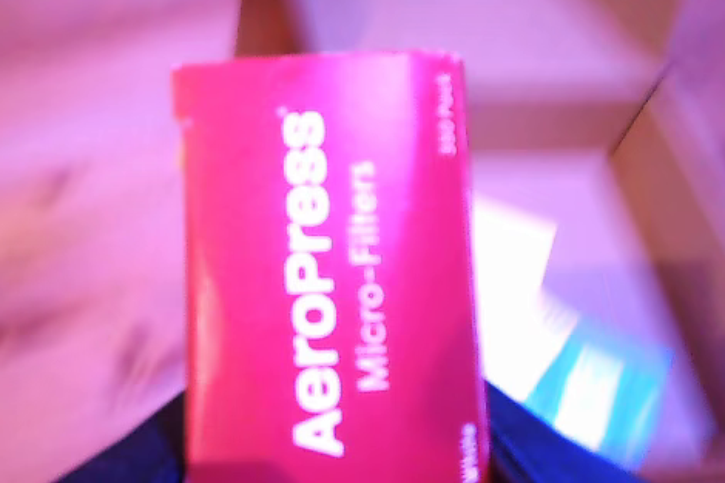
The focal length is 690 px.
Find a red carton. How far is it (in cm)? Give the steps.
Location: (338, 412)
Edges: (189, 310), (473, 307)
Size in pixels = sqrt((473 - 189)^2 + (310 - 307)^2) = 284 px
Physical size ≈ 3.5 cm
Depth = focal length * physical size / size in pixels = 690 * 3.5 / 284 = 8.5 cm
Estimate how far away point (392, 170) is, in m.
0.086
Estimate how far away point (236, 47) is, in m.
0.527
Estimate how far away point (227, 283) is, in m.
0.082
